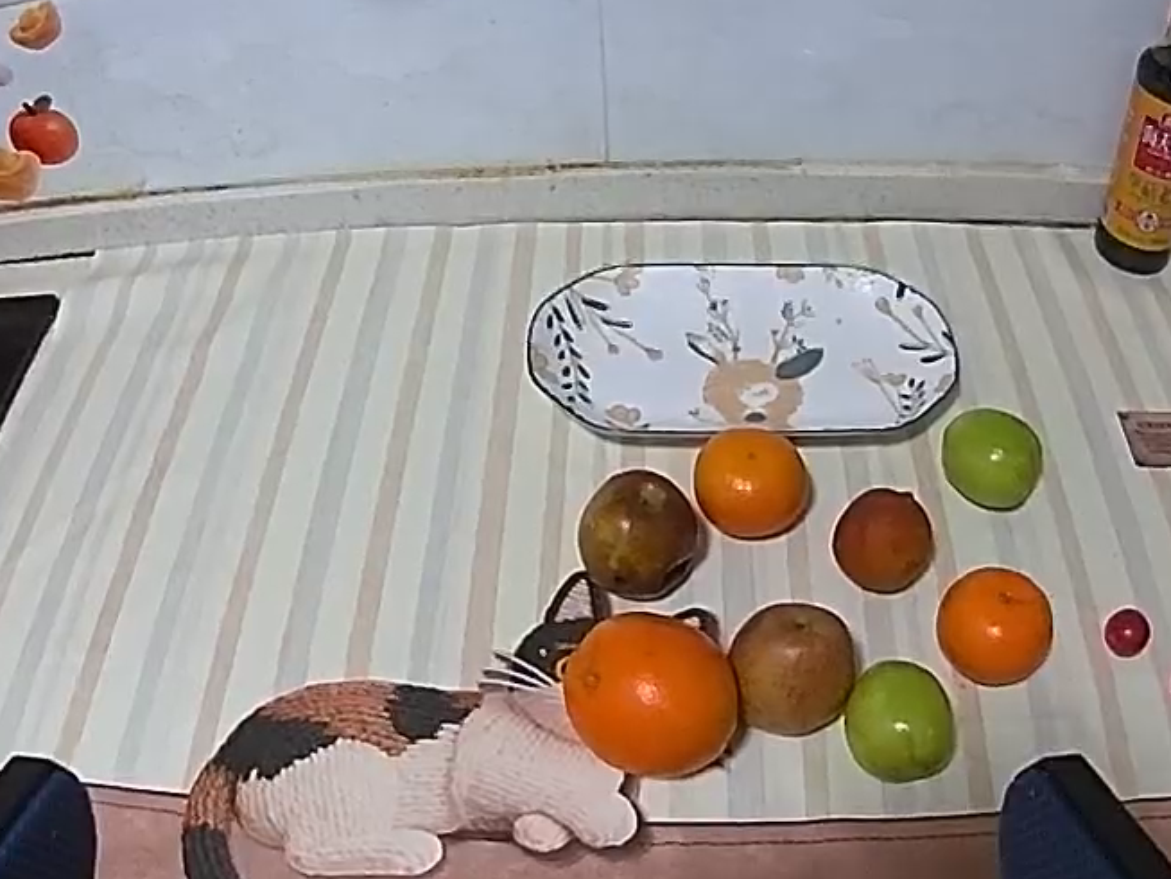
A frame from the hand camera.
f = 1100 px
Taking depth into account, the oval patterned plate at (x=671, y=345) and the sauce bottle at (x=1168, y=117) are 38.5cm apart.
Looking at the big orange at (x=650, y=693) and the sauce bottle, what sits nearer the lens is the big orange.
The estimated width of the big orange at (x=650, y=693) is 7.9cm.
